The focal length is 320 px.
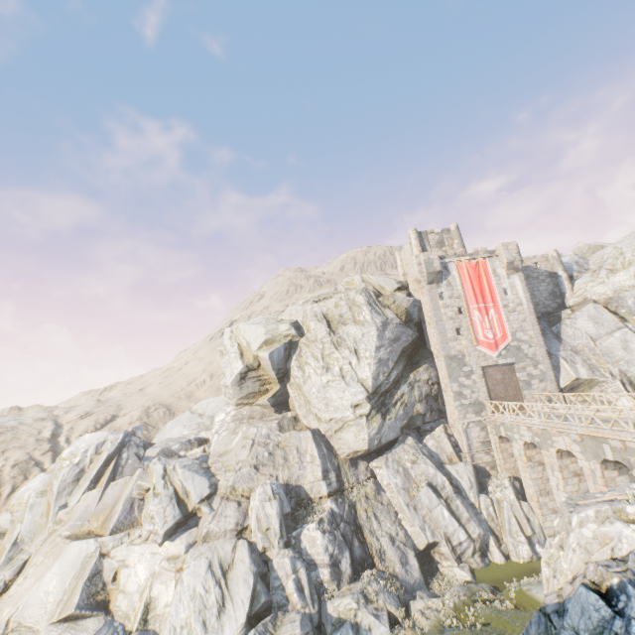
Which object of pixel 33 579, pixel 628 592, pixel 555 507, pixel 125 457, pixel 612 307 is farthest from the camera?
pixel 612 307

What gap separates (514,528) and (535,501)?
91.5 inches

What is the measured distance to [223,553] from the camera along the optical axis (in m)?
19.2

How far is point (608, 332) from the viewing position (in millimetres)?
27656

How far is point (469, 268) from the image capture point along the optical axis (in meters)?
28.9

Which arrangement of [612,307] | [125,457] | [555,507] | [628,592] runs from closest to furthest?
1. [628,592]
2. [555,507]
3. [125,457]
4. [612,307]

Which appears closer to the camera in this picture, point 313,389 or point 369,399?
point 369,399

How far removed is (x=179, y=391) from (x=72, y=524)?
33.3m

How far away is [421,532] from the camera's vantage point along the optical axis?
828 inches

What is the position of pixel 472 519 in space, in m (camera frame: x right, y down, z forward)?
(10.58, 13.75, 21.62)

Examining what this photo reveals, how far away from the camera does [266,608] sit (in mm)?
17016

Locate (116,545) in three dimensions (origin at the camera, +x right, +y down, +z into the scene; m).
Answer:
(-12.77, 14.48, 20.19)

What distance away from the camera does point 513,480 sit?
23766mm

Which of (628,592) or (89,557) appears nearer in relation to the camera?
(628,592)

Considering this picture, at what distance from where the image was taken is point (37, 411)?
54000 mm

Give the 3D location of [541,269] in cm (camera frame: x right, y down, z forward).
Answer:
(2297, -494, 3259)

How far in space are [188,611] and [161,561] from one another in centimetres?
428

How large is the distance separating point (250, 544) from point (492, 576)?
49.0ft

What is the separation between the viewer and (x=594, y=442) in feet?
53.9

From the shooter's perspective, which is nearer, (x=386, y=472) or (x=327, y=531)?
(x=327, y=531)

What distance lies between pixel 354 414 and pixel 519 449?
11.8 m

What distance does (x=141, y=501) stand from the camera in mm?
22844

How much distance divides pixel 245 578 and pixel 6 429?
42.2 m
